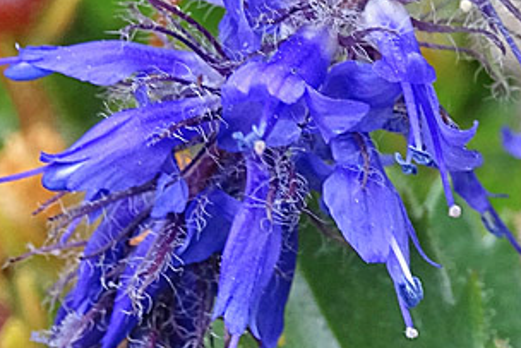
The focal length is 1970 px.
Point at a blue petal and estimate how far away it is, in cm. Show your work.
Pixel: (107, 62)
Edges: (11, 66), (213, 71)
Apparent size = √((213 − 11)² + (71 − 66)²) = 202 px
True size ≈ 1.1 cm
Depth = focal length × true size ÷ apparent size = 1970 × 1.1 ÷ 202 = 10.7 cm
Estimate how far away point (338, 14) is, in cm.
10.2
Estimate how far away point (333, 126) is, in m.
0.098
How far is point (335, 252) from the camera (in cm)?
11.0
